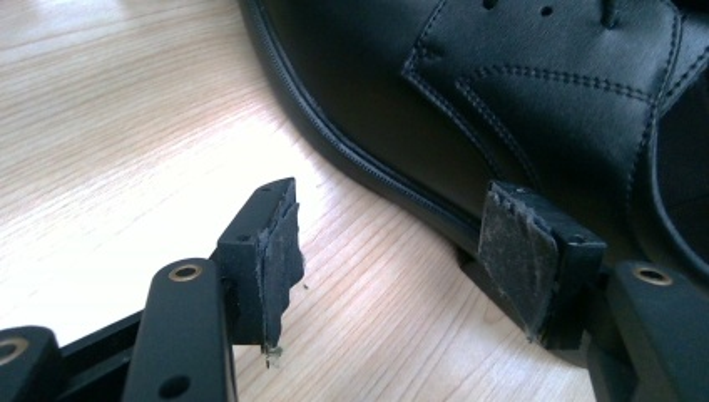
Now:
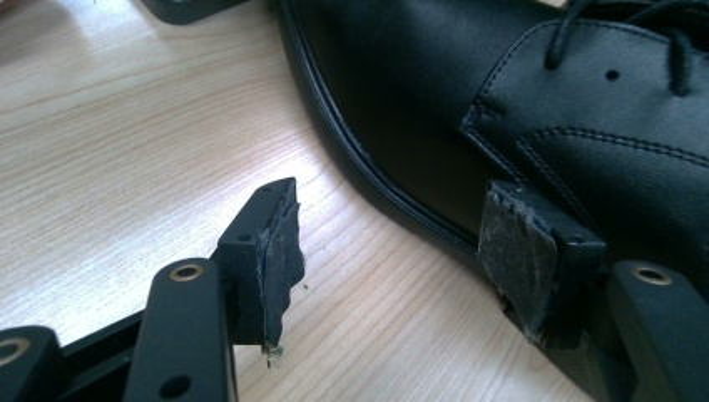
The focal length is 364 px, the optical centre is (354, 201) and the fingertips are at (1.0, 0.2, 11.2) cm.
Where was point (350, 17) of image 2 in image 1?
out of view
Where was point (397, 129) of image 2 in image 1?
[345, 80]
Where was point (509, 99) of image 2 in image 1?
[448, 40]
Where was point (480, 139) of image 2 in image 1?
[422, 83]
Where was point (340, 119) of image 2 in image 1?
[293, 75]
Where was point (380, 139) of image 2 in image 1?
[332, 92]
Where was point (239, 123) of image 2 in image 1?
[193, 80]
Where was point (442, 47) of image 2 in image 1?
out of view
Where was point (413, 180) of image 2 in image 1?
[364, 132]
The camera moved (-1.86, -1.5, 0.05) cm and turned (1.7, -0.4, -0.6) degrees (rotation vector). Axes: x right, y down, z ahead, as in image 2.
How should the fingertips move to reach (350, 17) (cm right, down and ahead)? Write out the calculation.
In image 1: out of view, so can't triangulate
Estimated depth ≈ 14.3 cm
Right of the camera = (x − centre x) × depth ÷ focal length = (350 − 354) × 14.3 ÷ 364 = -0.2 cm
Down from the camera = (y − centre y) × depth ÷ focal length = (17 − 201) × 14.3 ÷ 364 = -7.2 cm
Offset = (right, down, depth) − fingertips = (-0.2, -7.2, 14.3) − (1.0, 0.2, 11.2) = (-1.2, -7.4, 3.1) cm
Between the fingers? no
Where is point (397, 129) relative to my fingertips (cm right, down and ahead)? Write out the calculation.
In image 1: (345, 80)
Lens distortion: small
Corrected for the turn = (345, 80) rotated by (-1.7, 0.4, 0.6) degrees = (349, 92)
Shift in x = 349 − 397 = -48 px
Pixels from centre = 349 − 354 = -5 px
Depth = (focal length × move right − pixels from centre × move ahead) ÷ shift = (364 × (-1.86) − (-5) × 0.05) ÷ (-48) = (-677.04 − (-0.25)) ÷ (-48) = -676.79 ÷ (-48) = 14.1 cm
Right of the camera = (x − centre x) × depth ÷ focal length = (397 − 354) × 14.1 ÷ 364 = 1.7 cm
Down from the camera = (y − centre y) × depth ÷ focal length = (129 − 201) × 14.1 ÷ 364 = -2.8 cm
Offset = (right, down, depth) − fingertips = (1.7, -2.8, 14.1) − (1.0, 0.2, 11.2) = (0.7, -3.0, 2.9) cm
Between the fingers? no
